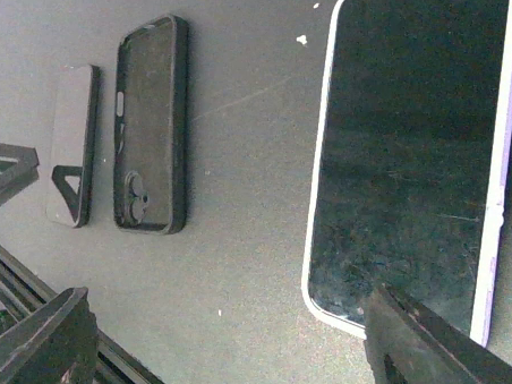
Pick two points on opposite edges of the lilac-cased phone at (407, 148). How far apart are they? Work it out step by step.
Actual span ≈ 7.6 cm
Edges: (317, 138), (508, 159)
Apparent span = sqrt((508 - 317)^2 + (159 - 138)^2) = 192 px
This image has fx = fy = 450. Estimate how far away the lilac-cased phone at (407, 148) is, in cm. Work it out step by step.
Distance = focal length * actual span / apparent span = 450 * 7.6 / 192 = 17.8 cm
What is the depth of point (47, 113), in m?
0.475
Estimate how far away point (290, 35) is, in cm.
23.6
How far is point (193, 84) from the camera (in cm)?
29.5
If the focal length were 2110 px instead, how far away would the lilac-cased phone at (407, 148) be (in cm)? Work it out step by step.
Distance = focal length * actual span / apparent span = 2110 * 7.6 / 192 = 83.5 cm
